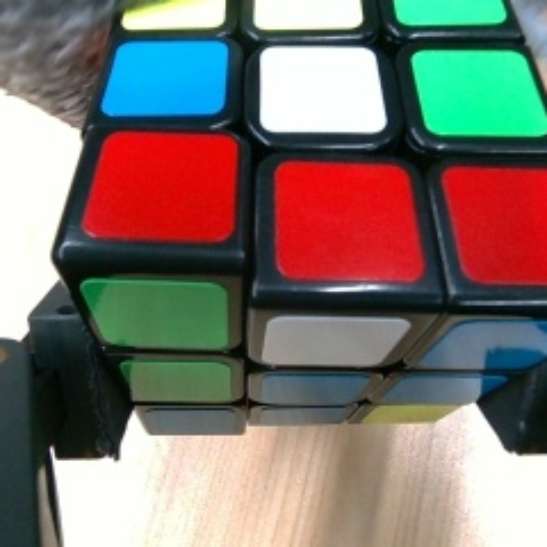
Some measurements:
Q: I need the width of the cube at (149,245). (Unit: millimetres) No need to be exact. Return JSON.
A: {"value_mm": 22}
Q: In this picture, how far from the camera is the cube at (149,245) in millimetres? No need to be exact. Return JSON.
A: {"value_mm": 58}
